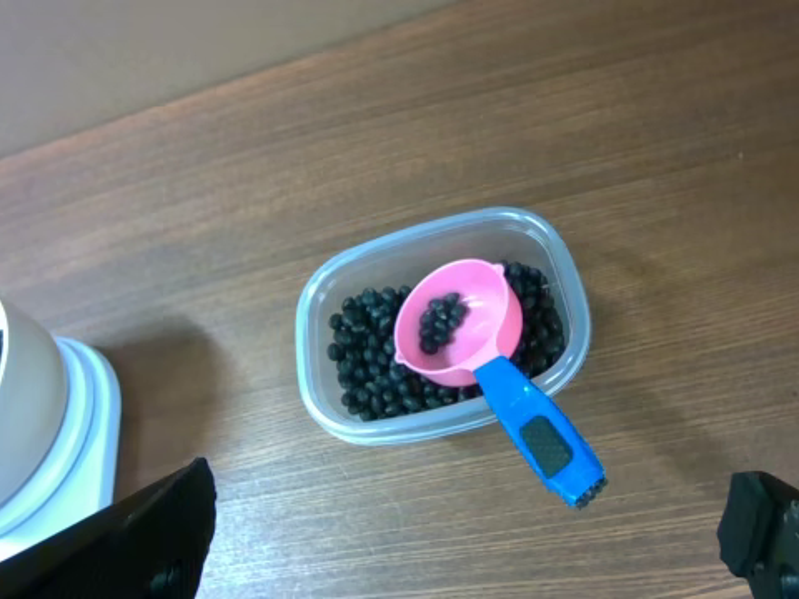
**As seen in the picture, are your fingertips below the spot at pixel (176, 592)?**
No.

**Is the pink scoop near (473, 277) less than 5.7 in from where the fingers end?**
no

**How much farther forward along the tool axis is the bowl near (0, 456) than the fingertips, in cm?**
16.7 cm in the pointing direction.

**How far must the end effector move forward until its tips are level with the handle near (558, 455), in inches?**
4.2 in forward.

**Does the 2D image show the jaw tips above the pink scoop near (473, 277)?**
No.

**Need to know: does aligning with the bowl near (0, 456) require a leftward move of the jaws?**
yes

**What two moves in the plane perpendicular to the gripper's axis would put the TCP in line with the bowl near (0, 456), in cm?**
The sideways and vertical offset from the gripper's axis to the bowl near (0, 456) is 27.4 cm to the left and 13.9 cm down.

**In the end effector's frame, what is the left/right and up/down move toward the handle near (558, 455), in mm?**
Move the gripper 34 mm to the right and 83 mm down.

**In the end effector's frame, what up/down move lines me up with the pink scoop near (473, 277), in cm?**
You'd move 5.1 cm down.

